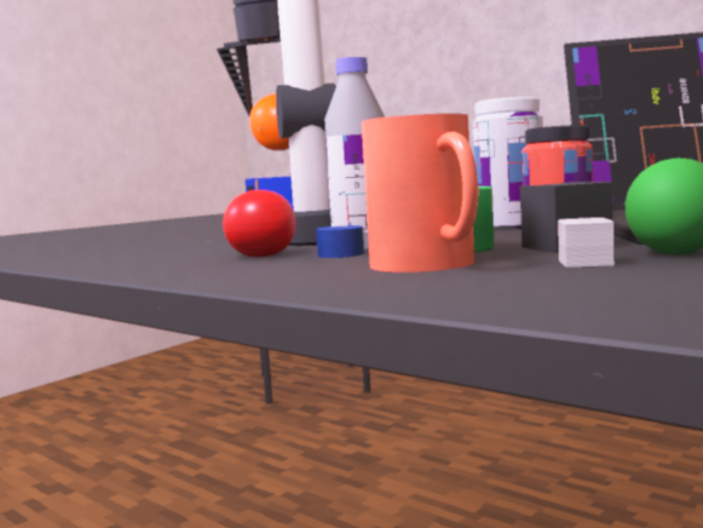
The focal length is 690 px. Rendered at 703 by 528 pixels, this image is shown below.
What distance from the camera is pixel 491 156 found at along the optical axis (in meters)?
0.733

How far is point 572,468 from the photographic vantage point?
1.916m

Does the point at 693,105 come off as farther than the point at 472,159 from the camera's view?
Yes

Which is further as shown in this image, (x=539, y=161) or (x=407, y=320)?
(x=539, y=161)

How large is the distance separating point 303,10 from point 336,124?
14.2 centimetres

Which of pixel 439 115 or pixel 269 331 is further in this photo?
pixel 439 115

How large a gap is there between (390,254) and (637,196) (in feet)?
0.567

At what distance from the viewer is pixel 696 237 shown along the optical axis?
456 millimetres

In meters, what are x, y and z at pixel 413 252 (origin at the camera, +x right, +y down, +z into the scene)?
(0.043, -0.008, 0.478)

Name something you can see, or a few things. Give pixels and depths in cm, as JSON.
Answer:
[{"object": "cap", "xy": [340, 241], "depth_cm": 58.4}, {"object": "mug", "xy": [420, 191], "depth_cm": 47.1}, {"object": "ball", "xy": [678, 206], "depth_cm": 45.0}, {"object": "block", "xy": [586, 242], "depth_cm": 44.8}]

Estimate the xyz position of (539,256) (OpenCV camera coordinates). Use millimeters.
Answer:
(141, -6, 521)

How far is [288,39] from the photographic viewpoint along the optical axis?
2.292 ft

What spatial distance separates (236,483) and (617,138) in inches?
59.86

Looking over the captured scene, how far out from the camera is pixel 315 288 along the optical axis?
432 mm

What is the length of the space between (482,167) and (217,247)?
29.8 centimetres

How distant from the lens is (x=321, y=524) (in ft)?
5.551

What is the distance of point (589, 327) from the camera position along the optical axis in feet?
0.947

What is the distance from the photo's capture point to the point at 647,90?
2.645ft
